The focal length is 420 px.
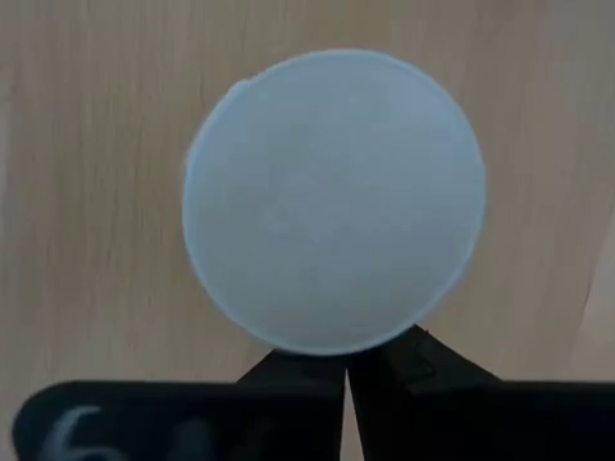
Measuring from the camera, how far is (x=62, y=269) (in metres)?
0.117

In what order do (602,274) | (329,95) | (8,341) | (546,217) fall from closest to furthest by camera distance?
(329,95) < (8,341) < (546,217) < (602,274)

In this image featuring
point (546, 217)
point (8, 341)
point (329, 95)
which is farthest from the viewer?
point (546, 217)

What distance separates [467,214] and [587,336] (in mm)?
198

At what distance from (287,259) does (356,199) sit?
1.4 cm

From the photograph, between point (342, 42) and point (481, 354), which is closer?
point (342, 42)

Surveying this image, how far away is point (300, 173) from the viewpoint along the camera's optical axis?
2.50 inches

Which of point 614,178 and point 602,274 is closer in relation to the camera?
point 614,178

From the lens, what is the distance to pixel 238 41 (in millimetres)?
116

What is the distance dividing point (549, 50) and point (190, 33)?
0.114 metres

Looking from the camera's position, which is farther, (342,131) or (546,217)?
(546,217)

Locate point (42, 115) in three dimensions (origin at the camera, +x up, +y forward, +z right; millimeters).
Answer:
(30, 110, -70)

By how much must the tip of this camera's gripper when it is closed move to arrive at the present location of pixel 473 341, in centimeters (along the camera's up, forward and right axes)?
(-2.0, 3.9, 4.9)

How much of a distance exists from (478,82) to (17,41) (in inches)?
5.18

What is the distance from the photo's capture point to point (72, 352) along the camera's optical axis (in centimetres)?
12.2

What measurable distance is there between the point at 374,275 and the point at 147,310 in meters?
0.084

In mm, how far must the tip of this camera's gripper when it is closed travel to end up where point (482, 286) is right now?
62

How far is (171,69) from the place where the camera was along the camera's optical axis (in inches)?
4.49

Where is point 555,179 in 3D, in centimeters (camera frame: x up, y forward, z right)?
(1.8, 14.4, 8.7)

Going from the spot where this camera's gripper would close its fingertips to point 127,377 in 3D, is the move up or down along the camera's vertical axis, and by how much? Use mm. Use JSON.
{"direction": "down", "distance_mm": 25}

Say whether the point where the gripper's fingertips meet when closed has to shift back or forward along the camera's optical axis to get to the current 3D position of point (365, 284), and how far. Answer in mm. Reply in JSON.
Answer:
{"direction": "back", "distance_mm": 43}

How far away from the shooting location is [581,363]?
21.6cm

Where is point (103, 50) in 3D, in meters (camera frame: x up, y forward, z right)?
(0.048, 0.110, -0.054)

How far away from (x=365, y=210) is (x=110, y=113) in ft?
0.276

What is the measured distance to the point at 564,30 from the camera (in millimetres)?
135

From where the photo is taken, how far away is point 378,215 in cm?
6.5

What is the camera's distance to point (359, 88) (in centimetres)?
6.2
